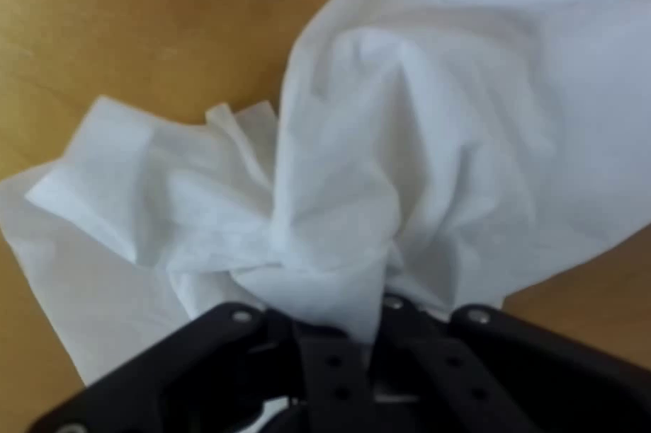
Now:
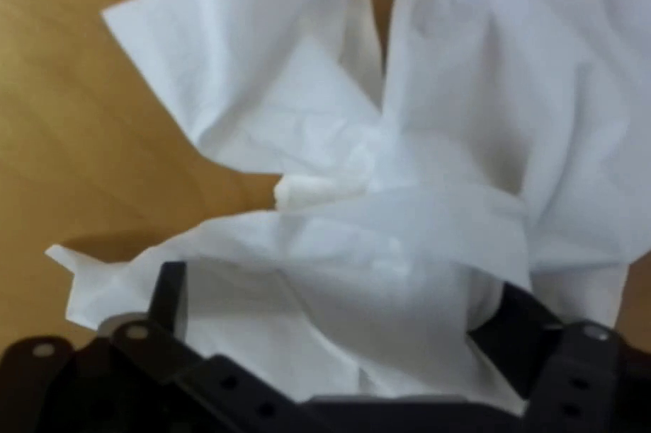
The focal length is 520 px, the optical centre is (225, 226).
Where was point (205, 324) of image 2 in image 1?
hidden
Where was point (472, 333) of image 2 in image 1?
moved
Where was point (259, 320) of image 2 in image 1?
hidden
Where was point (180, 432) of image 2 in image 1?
on the gripper
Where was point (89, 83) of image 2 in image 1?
[8, 133]
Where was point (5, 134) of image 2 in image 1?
out of view
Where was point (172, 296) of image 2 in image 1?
on the gripper
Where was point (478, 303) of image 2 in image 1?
moved
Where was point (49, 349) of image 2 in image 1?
on the gripper
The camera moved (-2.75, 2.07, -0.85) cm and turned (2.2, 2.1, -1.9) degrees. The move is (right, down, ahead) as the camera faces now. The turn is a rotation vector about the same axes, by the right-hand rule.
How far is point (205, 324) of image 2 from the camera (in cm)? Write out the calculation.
Match in image 1: hidden, so can't triangulate
Depth ≈ 17.3 cm
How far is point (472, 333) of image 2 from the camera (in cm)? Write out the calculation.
Match in image 1: it moved, so can't triangulate
Depth ≈ 15.3 cm
